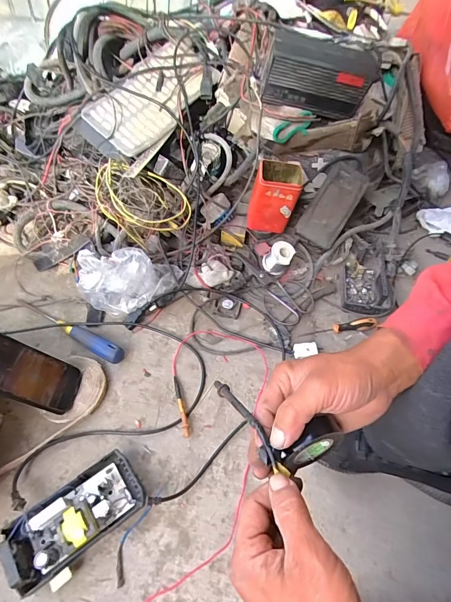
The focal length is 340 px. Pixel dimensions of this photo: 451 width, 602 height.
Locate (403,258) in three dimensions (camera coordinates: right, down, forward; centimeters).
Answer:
(39.9, -9.6, 77.0)

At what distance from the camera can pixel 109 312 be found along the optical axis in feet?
2.154

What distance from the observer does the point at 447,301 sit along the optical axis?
0.322m

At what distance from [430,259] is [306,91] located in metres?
0.468

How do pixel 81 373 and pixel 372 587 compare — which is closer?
pixel 372 587

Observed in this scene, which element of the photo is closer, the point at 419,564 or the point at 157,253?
the point at 419,564

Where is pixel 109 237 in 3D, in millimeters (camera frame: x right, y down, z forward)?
(-250, -138, 743)

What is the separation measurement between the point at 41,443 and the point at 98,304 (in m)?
0.244

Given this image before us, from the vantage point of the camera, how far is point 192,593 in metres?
0.439

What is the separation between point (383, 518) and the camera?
0.500 metres

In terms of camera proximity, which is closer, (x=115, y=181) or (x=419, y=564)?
(x=419, y=564)

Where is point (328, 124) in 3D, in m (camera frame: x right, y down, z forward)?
(0.216, -0.371, 0.723)

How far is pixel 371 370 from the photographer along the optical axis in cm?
30.2

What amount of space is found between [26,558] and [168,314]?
41.1cm

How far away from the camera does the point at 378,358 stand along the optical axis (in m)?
0.311

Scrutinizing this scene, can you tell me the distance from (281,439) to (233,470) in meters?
0.282

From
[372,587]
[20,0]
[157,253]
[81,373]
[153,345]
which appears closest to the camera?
[372,587]

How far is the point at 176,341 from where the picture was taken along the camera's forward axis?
0.648 meters

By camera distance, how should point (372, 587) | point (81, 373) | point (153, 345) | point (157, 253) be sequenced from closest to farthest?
1. point (372, 587)
2. point (81, 373)
3. point (153, 345)
4. point (157, 253)

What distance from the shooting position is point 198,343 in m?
0.651

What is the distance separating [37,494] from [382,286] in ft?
2.345

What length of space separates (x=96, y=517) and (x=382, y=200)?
0.875m

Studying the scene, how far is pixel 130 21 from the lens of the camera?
0.669m
